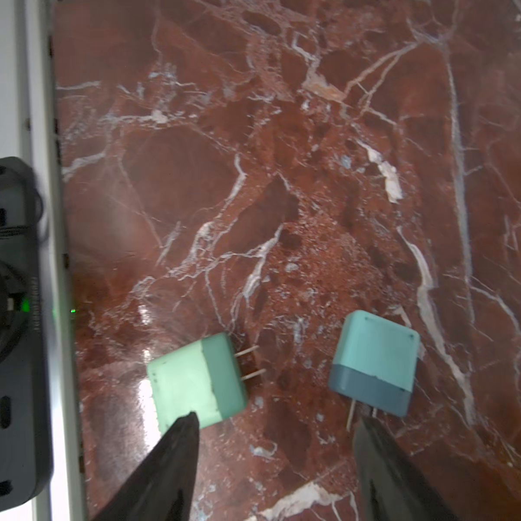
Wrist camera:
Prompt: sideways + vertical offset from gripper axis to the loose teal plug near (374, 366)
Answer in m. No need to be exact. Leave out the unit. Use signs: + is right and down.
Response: (+0.05, +0.03)

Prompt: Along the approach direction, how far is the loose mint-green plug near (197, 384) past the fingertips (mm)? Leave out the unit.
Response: 49

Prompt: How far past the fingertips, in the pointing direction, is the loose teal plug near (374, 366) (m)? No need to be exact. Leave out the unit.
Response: 0.06

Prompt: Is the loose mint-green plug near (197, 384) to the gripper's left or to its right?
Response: left

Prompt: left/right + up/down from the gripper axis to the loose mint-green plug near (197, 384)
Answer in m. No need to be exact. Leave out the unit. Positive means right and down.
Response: (-0.04, +0.04)

